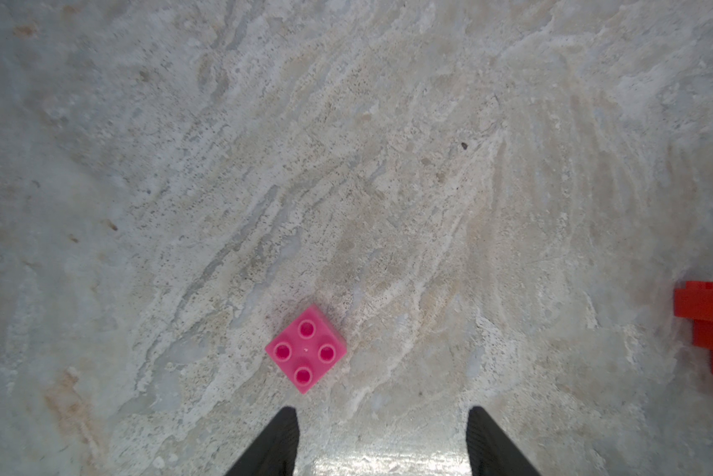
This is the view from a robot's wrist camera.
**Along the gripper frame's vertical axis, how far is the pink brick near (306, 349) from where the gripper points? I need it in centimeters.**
Down by 2.3 centimetres.

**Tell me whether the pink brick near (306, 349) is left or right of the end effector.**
Left.

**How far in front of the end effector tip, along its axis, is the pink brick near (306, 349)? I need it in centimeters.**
5.3 centimetres.

